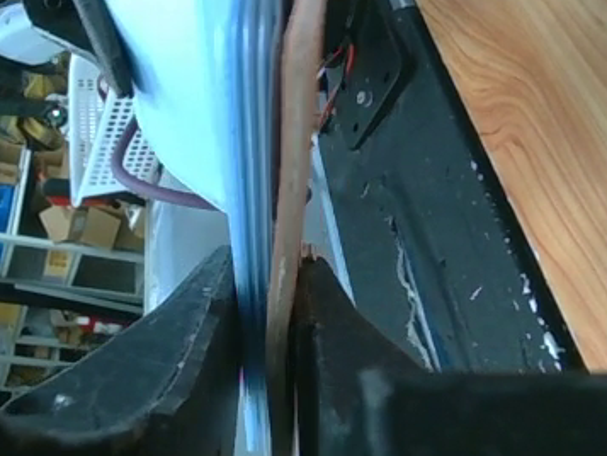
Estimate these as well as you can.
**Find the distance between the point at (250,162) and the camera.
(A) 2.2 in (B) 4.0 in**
B

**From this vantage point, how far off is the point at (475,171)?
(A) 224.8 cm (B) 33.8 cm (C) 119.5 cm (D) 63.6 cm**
B

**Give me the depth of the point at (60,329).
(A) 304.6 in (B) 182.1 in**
B

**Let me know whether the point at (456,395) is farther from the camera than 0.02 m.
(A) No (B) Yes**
B

